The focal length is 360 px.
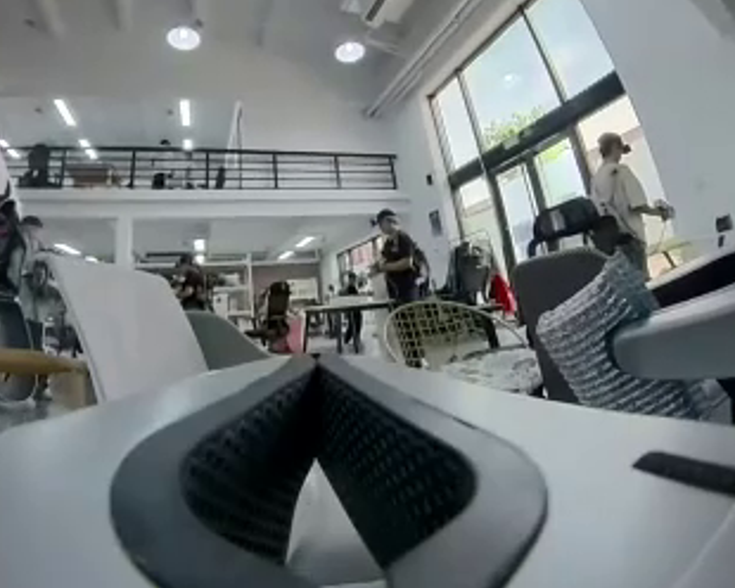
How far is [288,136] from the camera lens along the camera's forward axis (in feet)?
19.41

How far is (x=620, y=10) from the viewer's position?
254.4cm

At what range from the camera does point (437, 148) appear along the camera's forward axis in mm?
6062

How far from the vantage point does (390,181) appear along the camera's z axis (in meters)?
6.76

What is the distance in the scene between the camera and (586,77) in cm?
348.2

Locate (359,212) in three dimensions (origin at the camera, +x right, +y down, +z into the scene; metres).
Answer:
(-0.135, -1.485, 6.509)

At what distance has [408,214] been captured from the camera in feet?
22.41

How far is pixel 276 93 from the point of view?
5.72 metres

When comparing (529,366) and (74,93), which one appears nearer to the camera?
(529,366)

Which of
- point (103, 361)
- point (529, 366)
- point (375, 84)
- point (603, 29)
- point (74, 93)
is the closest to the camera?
point (103, 361)

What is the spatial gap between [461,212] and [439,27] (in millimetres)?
3084

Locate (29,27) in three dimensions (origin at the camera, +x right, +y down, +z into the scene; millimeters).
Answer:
(-6065, -4349, 3413)

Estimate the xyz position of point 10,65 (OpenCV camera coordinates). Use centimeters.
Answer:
(-618.4, -350.0, 343.0)

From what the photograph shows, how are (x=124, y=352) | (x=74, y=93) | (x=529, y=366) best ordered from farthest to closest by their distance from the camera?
(x=74, y=93) → (x=529, y=366) → (x=124, y=352)

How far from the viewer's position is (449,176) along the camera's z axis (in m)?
6.10

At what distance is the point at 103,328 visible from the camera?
1.627 ft

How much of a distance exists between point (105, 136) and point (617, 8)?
827.4 centimetres

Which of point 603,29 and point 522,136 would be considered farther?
point 522,136

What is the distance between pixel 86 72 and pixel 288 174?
417.5cm

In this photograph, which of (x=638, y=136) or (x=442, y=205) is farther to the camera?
(x=442, y=205)

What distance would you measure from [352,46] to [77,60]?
196.84 inches

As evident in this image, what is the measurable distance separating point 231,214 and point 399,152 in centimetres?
349.3

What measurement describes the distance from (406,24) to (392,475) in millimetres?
6925
